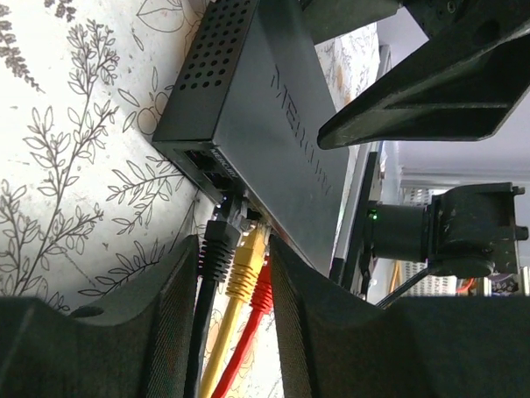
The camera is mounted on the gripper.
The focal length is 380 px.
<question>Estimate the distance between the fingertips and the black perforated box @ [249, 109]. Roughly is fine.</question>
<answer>about 5cm</answer>
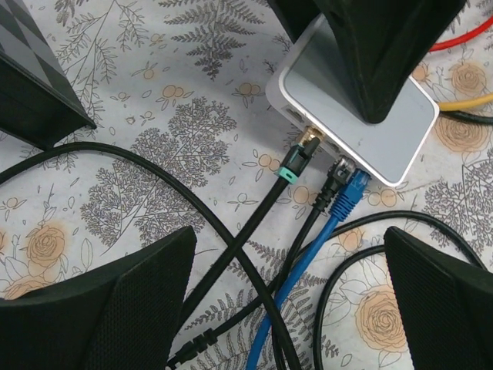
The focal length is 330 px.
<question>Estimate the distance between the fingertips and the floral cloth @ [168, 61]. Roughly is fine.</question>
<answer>about 19cm</answer>
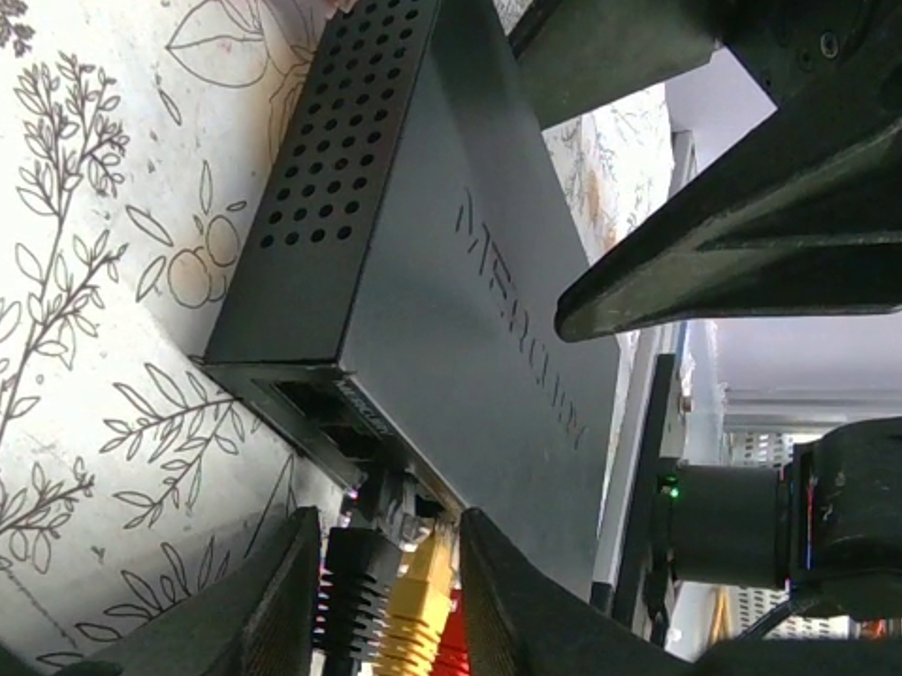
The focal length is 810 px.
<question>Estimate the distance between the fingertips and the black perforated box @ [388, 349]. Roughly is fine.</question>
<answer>about 4cm</answer>
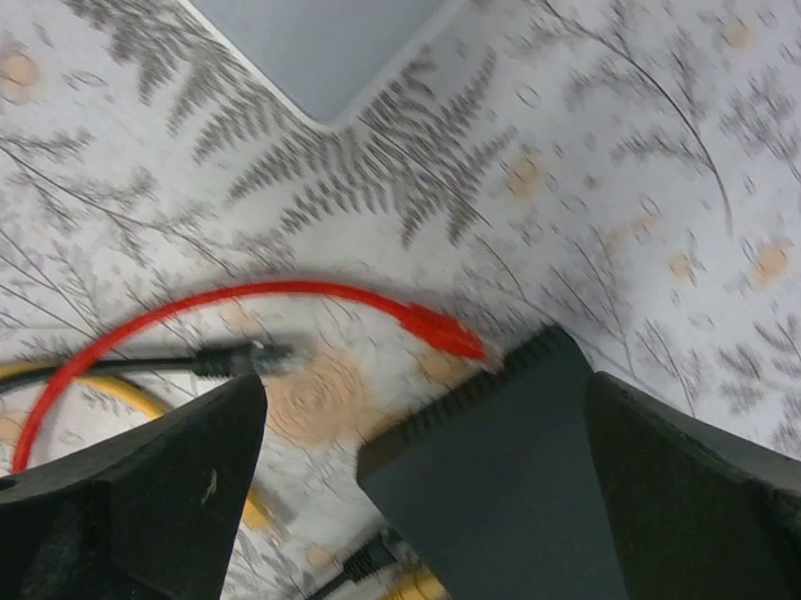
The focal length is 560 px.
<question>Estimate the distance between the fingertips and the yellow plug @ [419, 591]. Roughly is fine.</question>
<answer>about 14cm</answer>
